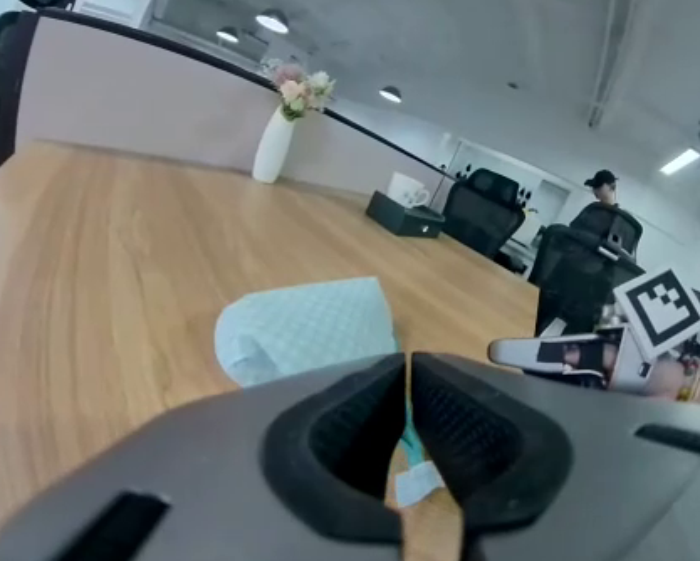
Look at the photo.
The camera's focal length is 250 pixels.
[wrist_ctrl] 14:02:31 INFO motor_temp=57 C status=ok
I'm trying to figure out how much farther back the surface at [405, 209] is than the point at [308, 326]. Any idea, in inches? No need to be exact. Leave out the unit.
18

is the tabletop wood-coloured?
yes, light wood

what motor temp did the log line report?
The log reported a motor temp of 57 C.

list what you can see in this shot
A wooden table with a light blue cloth, a vase of flowers, a cup on a dark box, office chairs, a person in a cap and a second gripper with a square marker.

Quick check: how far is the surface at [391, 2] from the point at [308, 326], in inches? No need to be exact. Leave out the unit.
187

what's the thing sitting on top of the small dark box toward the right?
a white cup

